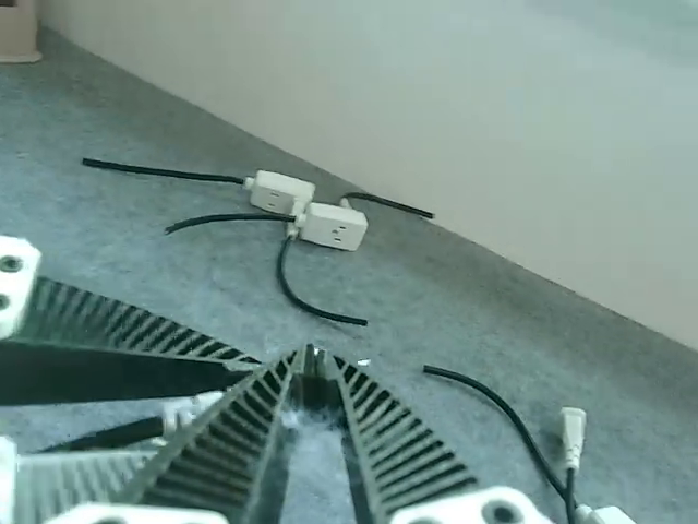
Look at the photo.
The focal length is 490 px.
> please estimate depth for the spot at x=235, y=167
37.4 centimeters or so.
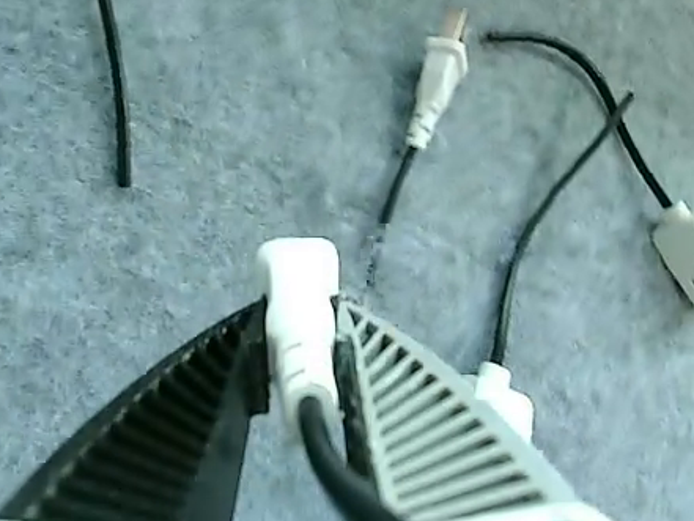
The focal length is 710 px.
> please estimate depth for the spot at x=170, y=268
21.4 centimeters or so.
